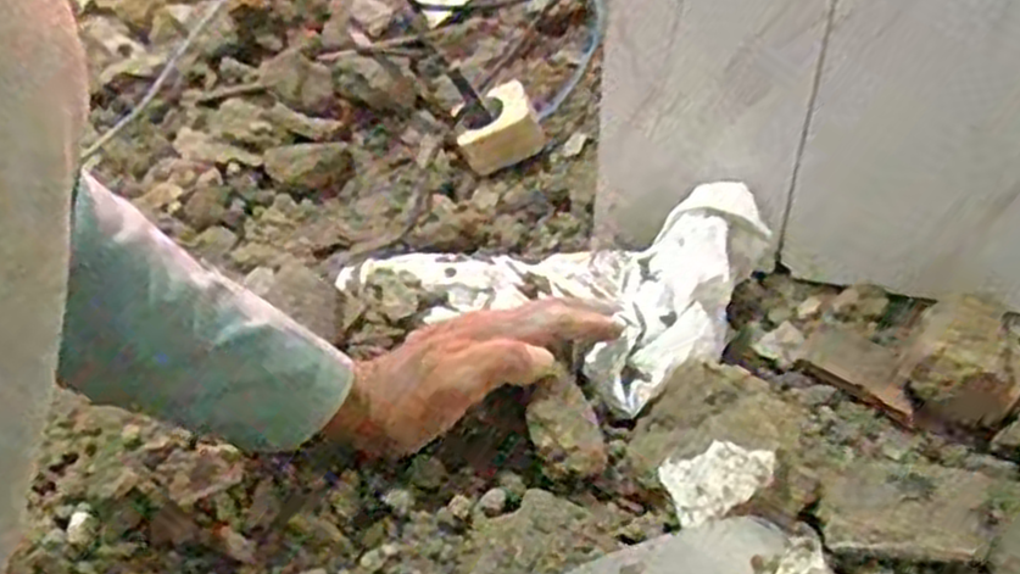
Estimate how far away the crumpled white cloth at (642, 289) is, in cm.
64.5
